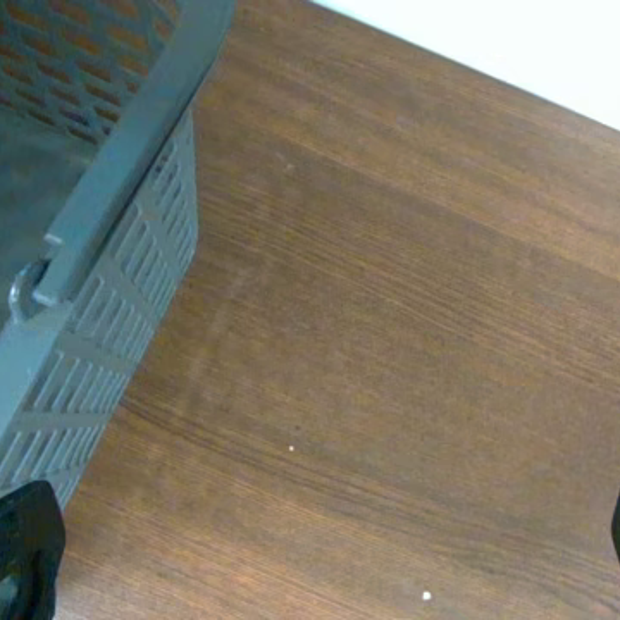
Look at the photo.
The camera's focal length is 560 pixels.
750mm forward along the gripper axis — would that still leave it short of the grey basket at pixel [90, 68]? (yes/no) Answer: No
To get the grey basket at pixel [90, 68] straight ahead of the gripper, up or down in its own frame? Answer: Up
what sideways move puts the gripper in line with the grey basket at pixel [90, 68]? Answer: 16.8cm to the left
